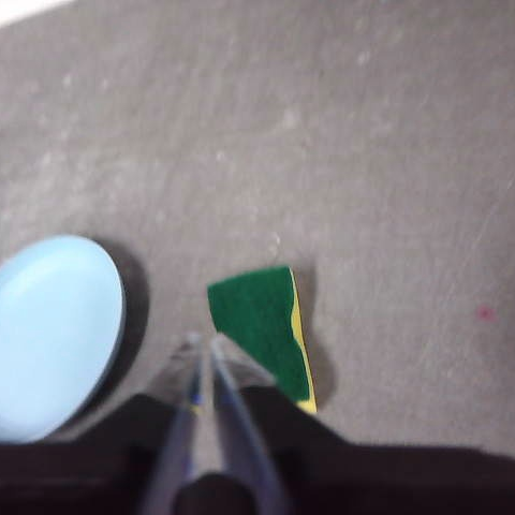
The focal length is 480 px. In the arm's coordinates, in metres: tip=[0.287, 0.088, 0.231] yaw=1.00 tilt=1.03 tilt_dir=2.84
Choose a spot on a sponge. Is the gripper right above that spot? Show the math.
Sponge: pixel (268, 323)
Going straight down, the gripper lands at: (348, 483)
Offset right in the image ~ -0.033 m
Offset up in the image ~ 0.099 m
Image right, in the arm's axes = (cos(yaw), sin(yaw)) = (cos(1.00), sin(1.00)) = (0.540, 0.841)
Image up, in the arm's axes = (-sin(yaw), cos(yaw)) = (-0.841, 0.540)
Move = offset right * image right + offset up * image up = -0.033 * (0.540, 0.841) + 0.099 * (-0.841, 0.540) = (-0.101, 0.026) m
Goal = tip + move = (0.287, 0.088) + (-0.101, 0.026) = (0.186, 0.114) m
Distance to move = sqrt((-0.101)**2 + 0.026**2) = 0.104 m
Lined up (within 0.02 m)? 0.104 >= 0.02, so no
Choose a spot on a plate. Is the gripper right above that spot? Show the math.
Plate: pixel (35, 336)
Going straight down, the gripper lands at: (348, 483)
Offset right in the image ~ -0.272 m
Offset up in the image ~ 0.145 m
Image right, in the arm's axes = (cos(yaw), sin(yaw)) = (cos(1.00), sin(1.00)) = (0.540, 0.841)
Image up, in the arm's axes = (-sin(yaw), cos(yaw)) = (-0.841, 0.540)
Move = offset right * image right + offset up * image up = -0.272 * (0.540, 0.841) + 0.145 * (-0.841, 0.540) = (-0.269, -0.150) m
Goal = tip + move = (0.287, 0.088) + (-0.269, -0.150) = (0.018, -0.062) m
Distance to move = sqrt((-0.269)**2 + (-0.150)**2) = 0.308 m
Lined up (within 0.02 m)? 0.308 >= 0.02, so no
